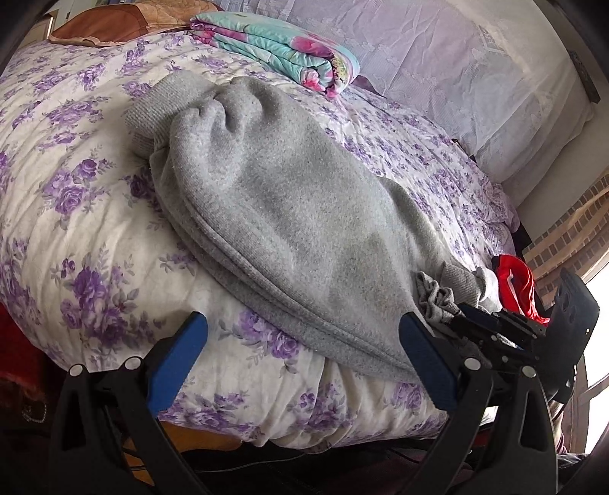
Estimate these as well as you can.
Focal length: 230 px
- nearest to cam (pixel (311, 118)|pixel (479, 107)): pixel (311, 118)
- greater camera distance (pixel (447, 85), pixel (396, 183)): pixel (447, 85)
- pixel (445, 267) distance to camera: 242 millimetres
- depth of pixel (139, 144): 123 millimetres
